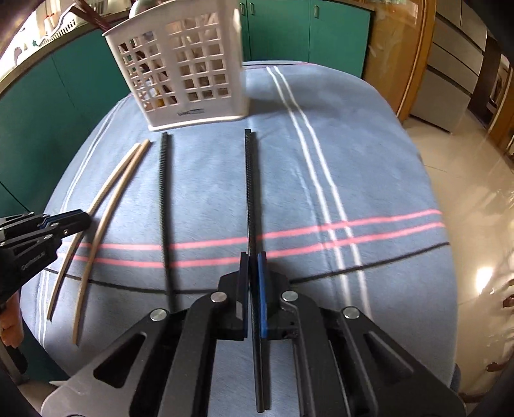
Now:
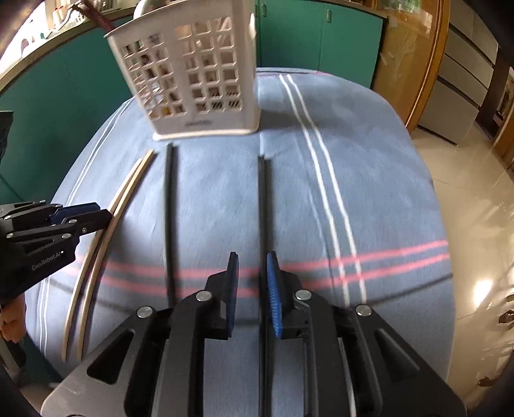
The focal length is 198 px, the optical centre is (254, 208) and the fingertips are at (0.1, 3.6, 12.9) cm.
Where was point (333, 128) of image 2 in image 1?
[320, 111]
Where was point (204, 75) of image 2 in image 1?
[194, 66]
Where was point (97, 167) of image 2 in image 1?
[95, 161]
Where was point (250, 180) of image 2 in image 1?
[239, 159]
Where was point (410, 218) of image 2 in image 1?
[400, 189]
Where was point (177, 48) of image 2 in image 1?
[169, 43]
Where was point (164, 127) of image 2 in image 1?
[158, 118]
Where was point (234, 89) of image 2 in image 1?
[223, 78]
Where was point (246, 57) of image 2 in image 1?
[232, 48]
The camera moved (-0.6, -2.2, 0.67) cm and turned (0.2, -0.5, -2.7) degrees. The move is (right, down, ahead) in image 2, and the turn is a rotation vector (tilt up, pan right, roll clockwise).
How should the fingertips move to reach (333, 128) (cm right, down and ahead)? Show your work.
Match in image 1: (320, 111)
Lens distortion: too large to triangulate
Depth ≈ 21.4 cm
Right of the camera ≈ 9.7 cm
Down from the camera ≈ -9.8 cm
From the fingertips = (right, down, depth) - fingertips = (9.7, -9.8, 21.4) - (0.1, 3.6, 12.9) = (9.6, -13.4, 8.5) cm
If I closed now, would that point be between the fingertips? no
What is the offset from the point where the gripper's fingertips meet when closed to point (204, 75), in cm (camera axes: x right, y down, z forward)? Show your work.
Match in image 1: (194, 66)
Lens distortion: too large to triangulate
Depth ≈ 15.2 cm
Right of the camera ≈ -4.8 cm
Down from the camera ≈ -12.7 cm
From the fingertips = (right, down, depth) - fingertips = (-4.8, -12.7, 15.2) - (0.1, 3.6, 12.9) = (-4.9, -16.3, 2.3) cm
If I closed now, would that point be between the fingertips? no
